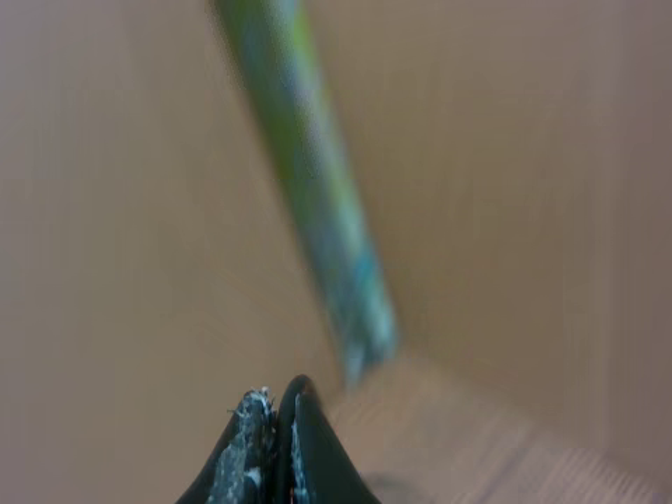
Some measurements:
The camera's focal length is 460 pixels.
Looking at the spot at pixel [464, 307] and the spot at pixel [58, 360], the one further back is the spot at pixel [464, 307].
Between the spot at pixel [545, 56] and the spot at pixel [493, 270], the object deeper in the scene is the spot at pixel [493, 270].
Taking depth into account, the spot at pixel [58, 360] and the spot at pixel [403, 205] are 29 centimeters apart.
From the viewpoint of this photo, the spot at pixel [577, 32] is 22 centimeters away.
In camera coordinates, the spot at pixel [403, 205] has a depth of 38 centimeters.
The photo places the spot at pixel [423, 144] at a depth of 33 centimeters.
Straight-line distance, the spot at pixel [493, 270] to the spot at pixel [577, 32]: 17 centimeters.
